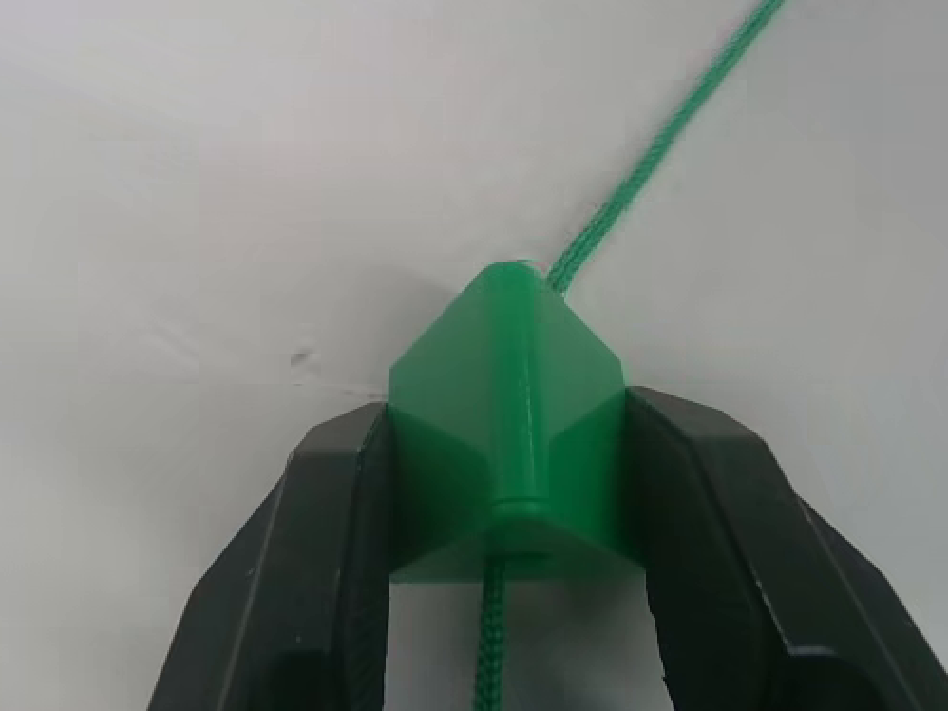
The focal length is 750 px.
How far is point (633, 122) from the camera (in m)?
0.111
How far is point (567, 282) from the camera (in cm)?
10.8
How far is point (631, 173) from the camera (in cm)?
11.0
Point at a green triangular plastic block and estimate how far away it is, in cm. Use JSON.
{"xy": [508, 392], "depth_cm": 7.5}
